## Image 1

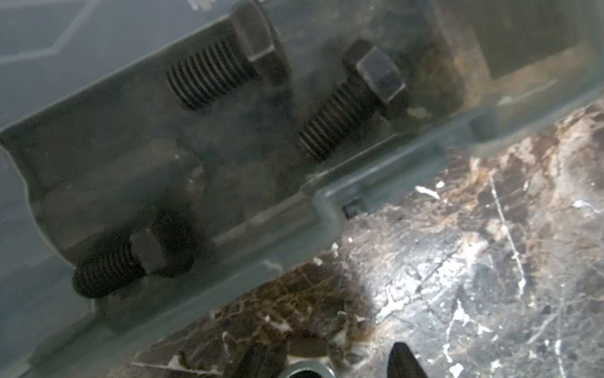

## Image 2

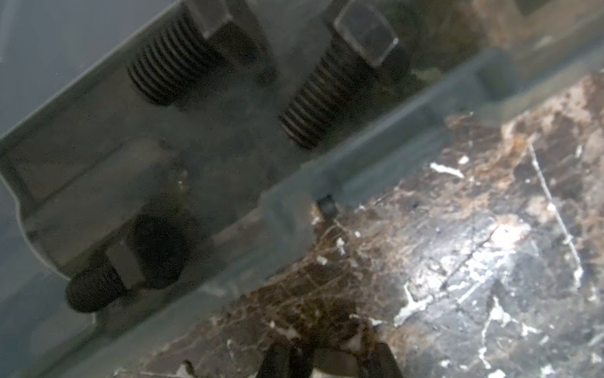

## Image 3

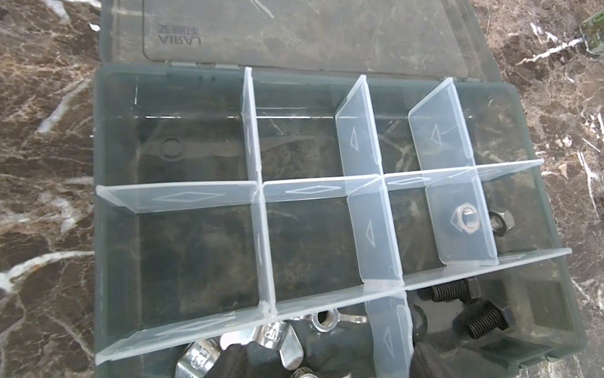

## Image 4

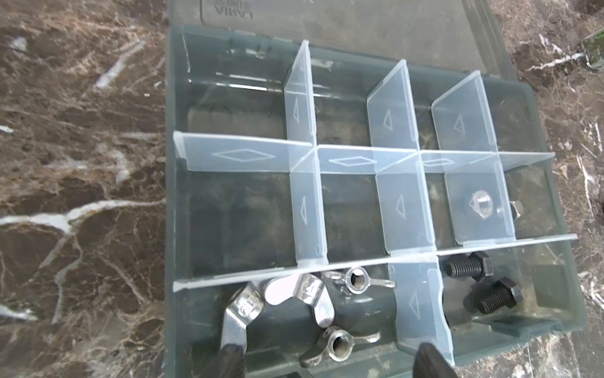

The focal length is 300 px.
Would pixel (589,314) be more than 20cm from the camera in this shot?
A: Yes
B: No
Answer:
A
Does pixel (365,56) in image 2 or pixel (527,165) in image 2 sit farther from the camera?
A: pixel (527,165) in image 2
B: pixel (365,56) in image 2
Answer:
A
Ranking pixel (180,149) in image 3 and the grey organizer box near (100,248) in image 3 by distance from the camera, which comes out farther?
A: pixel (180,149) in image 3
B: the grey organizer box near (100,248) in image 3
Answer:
A
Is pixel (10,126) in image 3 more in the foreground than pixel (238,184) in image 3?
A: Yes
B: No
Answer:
B
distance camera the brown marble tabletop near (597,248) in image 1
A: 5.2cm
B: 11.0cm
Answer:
B
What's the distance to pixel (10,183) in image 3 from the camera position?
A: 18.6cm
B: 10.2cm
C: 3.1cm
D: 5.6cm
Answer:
A
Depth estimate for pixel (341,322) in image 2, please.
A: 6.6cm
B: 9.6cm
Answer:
B
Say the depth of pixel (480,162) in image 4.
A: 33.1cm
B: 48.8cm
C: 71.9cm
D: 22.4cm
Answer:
D
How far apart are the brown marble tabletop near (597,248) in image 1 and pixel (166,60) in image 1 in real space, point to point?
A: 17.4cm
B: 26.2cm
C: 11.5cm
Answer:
A
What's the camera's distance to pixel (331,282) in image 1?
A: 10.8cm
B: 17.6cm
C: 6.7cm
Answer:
A
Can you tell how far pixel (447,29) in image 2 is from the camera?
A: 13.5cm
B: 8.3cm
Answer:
B
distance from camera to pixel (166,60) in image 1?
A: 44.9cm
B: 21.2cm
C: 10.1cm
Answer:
C
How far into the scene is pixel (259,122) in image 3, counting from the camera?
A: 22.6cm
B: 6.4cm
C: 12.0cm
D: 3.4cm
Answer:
A
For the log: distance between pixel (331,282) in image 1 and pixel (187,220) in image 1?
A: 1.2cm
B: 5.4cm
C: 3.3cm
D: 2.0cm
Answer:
B
